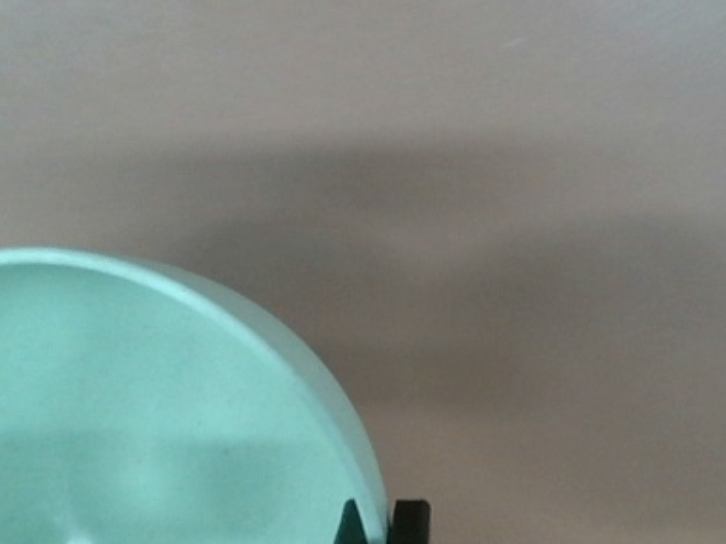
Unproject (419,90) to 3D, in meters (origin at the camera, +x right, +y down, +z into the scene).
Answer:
(0.022, -0.070, 0.282)

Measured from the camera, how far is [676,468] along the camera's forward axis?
0.978ft

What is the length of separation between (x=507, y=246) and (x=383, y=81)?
0.268 feet

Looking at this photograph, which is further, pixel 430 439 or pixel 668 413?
pixel 430 439

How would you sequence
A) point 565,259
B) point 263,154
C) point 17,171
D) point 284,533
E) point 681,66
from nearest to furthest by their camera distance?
point 284,533 → point 681,66 → point 565,259 → point 263,154 → point 17,171

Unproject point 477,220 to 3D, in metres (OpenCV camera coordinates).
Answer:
(0.047, -0.021, 0.290)

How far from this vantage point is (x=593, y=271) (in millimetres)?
283

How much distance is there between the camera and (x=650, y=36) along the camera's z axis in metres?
0.253

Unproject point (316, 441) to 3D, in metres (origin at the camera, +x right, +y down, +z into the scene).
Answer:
(-0.011, 0.042, 0.182)

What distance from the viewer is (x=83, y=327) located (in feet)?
0.617

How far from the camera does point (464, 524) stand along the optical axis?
1.097ft

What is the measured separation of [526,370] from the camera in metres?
0.304

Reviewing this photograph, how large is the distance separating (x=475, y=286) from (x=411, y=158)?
0.059 m

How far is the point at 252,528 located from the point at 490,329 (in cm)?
14.2

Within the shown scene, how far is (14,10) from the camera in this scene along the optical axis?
0.319 meters

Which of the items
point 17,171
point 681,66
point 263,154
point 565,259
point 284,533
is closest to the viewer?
point 284,533

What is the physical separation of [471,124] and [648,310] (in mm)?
102

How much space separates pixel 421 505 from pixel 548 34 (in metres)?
0.183

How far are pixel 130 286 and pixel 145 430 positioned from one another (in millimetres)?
42

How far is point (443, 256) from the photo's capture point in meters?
0.299

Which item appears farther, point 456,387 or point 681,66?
point 456,387

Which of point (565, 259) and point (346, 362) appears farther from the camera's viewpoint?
point (346, 362)

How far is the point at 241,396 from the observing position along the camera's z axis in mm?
188
